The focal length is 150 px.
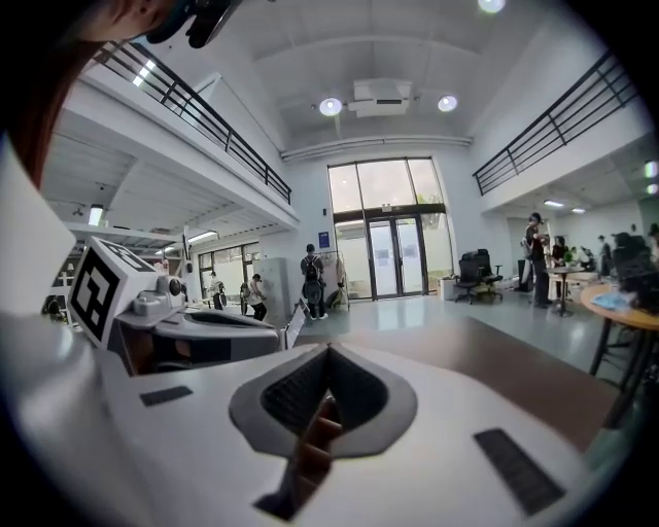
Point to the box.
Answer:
(312,442)

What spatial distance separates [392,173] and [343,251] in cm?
268.5

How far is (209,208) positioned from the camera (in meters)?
2.391

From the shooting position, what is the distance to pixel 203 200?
2.070 m

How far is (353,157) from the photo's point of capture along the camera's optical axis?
3867mm

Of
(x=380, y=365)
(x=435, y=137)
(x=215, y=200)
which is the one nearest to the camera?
(x=380, y=365)

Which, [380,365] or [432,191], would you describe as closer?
[380,365]

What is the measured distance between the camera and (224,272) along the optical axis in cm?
451.2

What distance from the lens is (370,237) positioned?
3.980 metres

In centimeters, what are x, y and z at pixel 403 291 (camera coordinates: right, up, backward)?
(191.6, -75.4, -391.3)

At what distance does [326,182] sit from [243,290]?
11.641ft

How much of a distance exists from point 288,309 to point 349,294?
64.82 inches

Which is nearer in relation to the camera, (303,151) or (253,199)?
(253,199)

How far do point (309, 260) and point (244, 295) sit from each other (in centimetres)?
194.1

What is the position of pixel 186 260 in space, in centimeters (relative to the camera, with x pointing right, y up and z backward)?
(-134.7, 2.6, -113.7)

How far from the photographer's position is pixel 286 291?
394.0 cm

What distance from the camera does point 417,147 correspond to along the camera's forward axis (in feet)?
11.751

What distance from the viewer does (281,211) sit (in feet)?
10.530
